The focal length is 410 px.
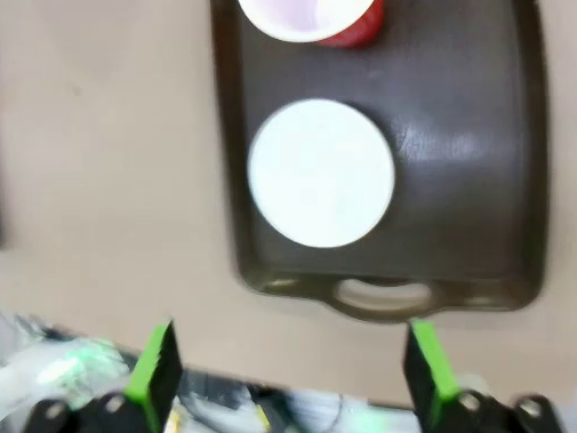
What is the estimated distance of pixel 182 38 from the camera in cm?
40.3

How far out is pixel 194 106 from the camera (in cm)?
41.6

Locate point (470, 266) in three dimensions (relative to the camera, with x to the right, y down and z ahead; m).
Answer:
(0.160, 0.044, 0.340)

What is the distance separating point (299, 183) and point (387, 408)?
0.396m

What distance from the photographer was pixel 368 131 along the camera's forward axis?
11.77 inches

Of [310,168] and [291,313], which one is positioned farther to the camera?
[291,313]

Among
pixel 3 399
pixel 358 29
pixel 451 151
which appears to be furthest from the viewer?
pixel 3 399

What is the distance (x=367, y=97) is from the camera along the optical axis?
344 mm

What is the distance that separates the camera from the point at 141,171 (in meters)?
0.464

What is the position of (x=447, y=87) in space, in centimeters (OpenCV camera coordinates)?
(13.2, -10.7, 31.6)

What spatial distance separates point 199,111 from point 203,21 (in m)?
0.096

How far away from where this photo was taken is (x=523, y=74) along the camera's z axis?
287 mm

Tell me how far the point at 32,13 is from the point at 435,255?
2.086ft

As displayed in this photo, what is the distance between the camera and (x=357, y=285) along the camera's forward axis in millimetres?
386

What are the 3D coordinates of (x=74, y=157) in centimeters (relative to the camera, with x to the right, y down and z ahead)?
(-28.9, -8.0, 50.8)

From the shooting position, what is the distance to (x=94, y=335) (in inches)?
22.96

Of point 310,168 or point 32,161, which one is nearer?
point 310,168

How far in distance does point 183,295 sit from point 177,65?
26.4 centimetres

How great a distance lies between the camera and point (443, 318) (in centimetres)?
36.0

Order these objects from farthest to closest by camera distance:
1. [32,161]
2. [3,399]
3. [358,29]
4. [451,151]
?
[3,399] → [32,161] → [451,151] → [358,29]

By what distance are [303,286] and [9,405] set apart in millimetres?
760

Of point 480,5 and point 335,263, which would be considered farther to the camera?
point 335,263

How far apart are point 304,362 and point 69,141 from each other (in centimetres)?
41.7
